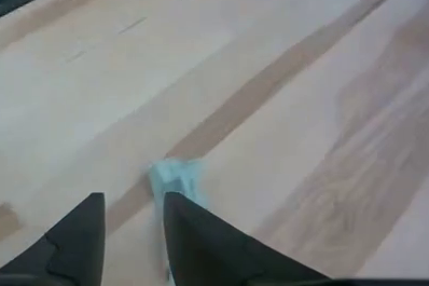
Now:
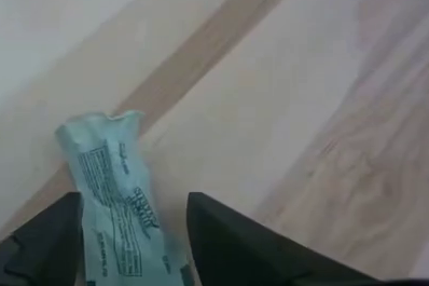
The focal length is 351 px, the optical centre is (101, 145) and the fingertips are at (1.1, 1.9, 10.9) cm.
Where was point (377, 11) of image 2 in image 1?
[352, 99]
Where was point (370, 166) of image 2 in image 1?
[335, 206]
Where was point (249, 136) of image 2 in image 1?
[259, 179]
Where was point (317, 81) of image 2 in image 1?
[307, 145]
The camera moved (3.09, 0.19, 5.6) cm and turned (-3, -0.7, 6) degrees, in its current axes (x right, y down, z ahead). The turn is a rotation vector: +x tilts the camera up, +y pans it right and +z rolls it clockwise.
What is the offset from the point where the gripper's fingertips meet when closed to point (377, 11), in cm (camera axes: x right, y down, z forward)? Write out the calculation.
In image 1: (352, 99)
Lens distortion: small
With the camera's turn undone = (352, 99) rotated by (3, 0.7, -6) degrees = (354, 53)
Disparity in y = 53 - 11 = 42 px
Pixels from centre = 53 - 145 = -92 px
Depth = (focal length * move down - pixels from centre * move ahead) / disparity = (351 * 0.19 - (-92) * 5.6) / 42 = (66.69 - (-515.2)) / 42 = 581.89 / 42 = 13.9 cm
Right of the camera ~ 11.1 cm
Down from the camera ~ -5.4 cm
Offset = (right, down, depth) - fingertips = (11.1, -5.4, 13.9) - (1.1, 1.9, 10.9) = (10.0, -7.3, 3.0) cm
Between the fingers? no
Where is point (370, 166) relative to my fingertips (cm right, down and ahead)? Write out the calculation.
In image 1: (335, 206)
Lens distortion: small
With the camera's turn undone = (335, 206) rotated by (3, 0.7, -6) degrees = (344, 163)
Disparity in x = 344 - 370 = -26 px
Pixels from centre = 344 - 101 = 243 px
Depth = (focal length * move right - pixels from centre * move ahead) / disparity = (351 * 3.09 - 243 * 5.6) / (-26) = (1084.59 - 1360.8) / (-26) = -276.21 / (-26) = 10.6 cm
Right of the camera = (x - centre x) * depth / focal length = (370 - 101) * 10.6 / 351 = 8.1 cm
Down from the camera = (y - centre y) * depth / focal length = (166 - 145) * 10.6 / 351 = 0.6 cm
Offset = (right, down, depth) - fingertips = (8.1, 0.6, 10.6) - (1.1, 1.9, 10.9) = (7.0, -1.3, -0.3) cm
Between the fingers? no
